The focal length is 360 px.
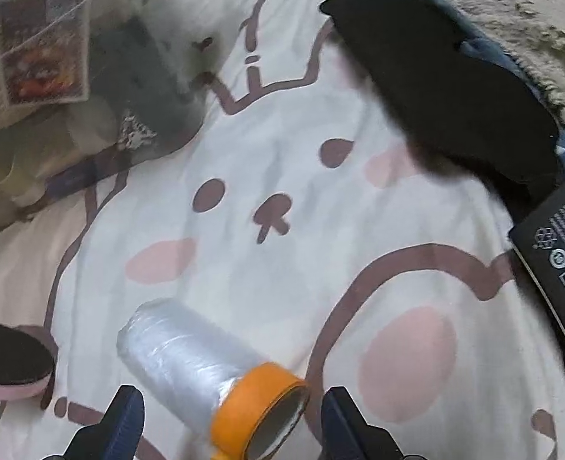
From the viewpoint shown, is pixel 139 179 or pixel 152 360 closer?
pixel 152 360

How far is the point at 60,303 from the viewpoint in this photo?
21.2 cm

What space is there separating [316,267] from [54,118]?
0.674 feet

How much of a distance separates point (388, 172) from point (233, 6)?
290mm

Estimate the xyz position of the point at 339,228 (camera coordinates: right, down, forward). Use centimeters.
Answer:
(2.8, -0.1, 18.0)

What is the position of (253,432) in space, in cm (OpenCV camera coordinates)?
(-0.9, 6.9, 11.0)

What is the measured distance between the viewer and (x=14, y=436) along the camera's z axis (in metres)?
0.165

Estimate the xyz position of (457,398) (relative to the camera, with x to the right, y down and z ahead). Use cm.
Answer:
(7.3, 6.3, 12.2)

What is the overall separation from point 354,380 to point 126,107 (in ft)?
0.719

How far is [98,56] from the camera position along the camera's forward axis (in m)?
0.184

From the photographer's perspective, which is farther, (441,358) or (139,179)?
(139,179)

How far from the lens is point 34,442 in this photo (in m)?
0.160

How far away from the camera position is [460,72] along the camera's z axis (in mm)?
188

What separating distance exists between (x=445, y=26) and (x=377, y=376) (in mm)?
242

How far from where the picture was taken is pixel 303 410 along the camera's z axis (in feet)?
0.458

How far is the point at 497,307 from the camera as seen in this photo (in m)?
0.127

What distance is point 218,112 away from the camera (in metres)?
0.273

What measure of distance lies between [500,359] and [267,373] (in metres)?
0.093

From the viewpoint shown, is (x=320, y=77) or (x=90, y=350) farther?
(x=320, y=77)

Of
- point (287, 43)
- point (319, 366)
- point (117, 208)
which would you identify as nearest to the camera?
point (319, 366)

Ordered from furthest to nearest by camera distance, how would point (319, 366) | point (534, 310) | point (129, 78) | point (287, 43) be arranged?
1. point (287, 43)
2. point (129, 78)
3. point (319, 366)
4. point (534, 310)

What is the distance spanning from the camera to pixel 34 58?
162mm

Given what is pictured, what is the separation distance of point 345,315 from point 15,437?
0.229m
